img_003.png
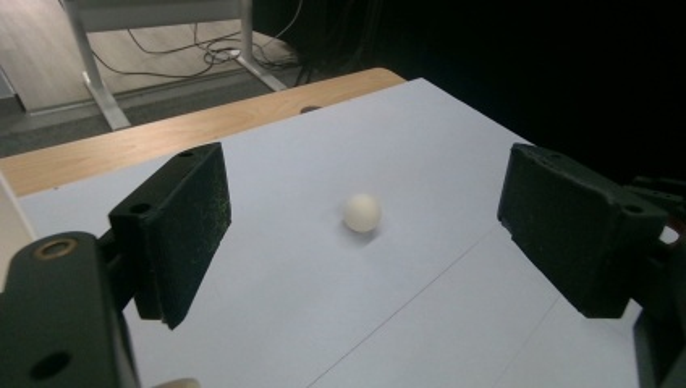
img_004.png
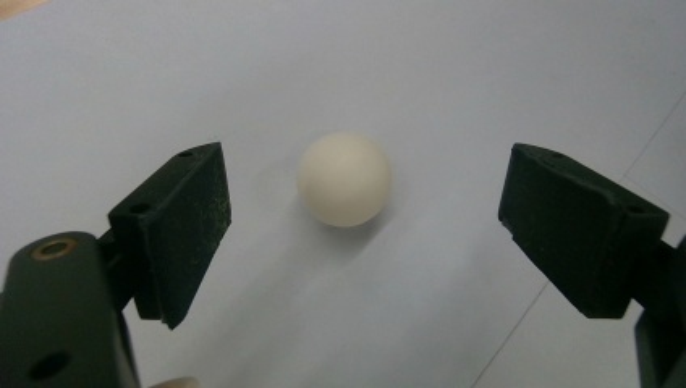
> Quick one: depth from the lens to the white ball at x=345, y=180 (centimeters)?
13.3 centimetres
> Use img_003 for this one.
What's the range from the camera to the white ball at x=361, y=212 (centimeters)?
34.9 centimetres
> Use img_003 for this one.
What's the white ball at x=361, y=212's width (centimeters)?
3.8 centimetres
